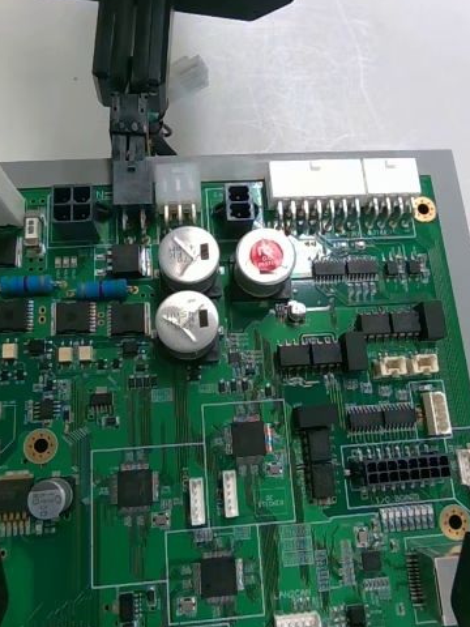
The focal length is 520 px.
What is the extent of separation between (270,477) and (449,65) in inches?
14.39

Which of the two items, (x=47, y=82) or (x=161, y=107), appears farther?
(x=47, y=82)

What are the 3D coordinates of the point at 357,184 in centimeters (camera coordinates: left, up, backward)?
(-3.9, 4.1, -16.4)

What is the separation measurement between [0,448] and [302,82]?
1.061 feet

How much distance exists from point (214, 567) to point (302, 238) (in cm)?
10.2

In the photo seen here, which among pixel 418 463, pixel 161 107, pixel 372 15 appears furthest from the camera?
pixel 372 15

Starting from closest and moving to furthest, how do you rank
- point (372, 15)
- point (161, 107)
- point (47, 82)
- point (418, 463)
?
point (418, 463) → point (161, 107) → point (47, 82) → point (372, 15)

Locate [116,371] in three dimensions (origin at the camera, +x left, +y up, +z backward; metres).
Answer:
(0.035, -0.017, -0.154)

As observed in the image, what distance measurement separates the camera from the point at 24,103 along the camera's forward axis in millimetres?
345

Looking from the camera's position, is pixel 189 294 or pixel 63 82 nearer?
pixel 189 294

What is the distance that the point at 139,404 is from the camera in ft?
0.50

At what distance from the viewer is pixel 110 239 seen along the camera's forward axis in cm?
16.3

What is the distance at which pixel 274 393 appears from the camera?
0.15m

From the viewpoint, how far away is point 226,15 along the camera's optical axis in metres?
0.21

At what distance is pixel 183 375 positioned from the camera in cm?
15.5

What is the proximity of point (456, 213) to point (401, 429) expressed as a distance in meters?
0.08

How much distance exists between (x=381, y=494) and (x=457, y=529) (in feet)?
0.08

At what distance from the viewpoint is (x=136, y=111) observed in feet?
0.54

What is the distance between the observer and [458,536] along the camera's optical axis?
149 mm

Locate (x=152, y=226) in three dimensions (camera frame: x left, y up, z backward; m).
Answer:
(0.027, 0.028, -0.165)

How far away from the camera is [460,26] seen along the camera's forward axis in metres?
0.39

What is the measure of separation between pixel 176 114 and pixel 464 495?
300 millimetres
